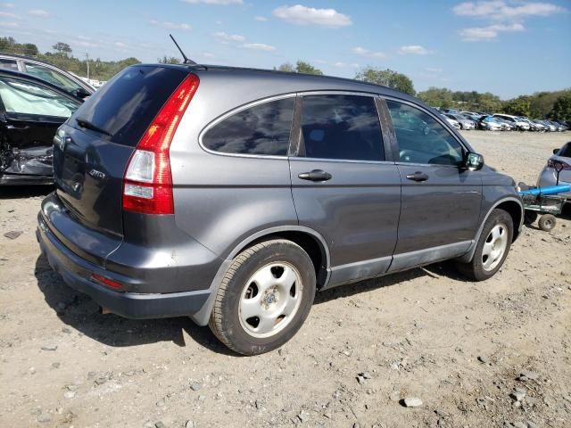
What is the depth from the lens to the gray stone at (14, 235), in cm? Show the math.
Edges: (3, 235), (22, 233)
Actual size parallel to the image plane: about 19.5 cm
Size in the image = sqrt((22 - 3)^2 + (235 - 233)^2) = 19 px
Focal length: about 470 px
Depth = focal length * actual size / size in the image = 470 * 19.5 / 19 = 482.4 cm
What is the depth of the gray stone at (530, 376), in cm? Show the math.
Edges: (519, 375), (538, 375)
Actual size parallel to the image plane: about 13.1 cm
Size in the image = 538 - 519 = 19 px
Depth = focal length * actual size / size in the image = 470 * 13.1 / 19 = 324.1 cm
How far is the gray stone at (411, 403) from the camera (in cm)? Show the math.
Edges: (403, 402), (422, 402)
Actual size parallel to the image plane: about 12.1 cm
Size in the image = 422 - 403 = 19 px
Depth = focal length * actual size / size in the image = 470 * 12.1 / 19 = 299.3 cm
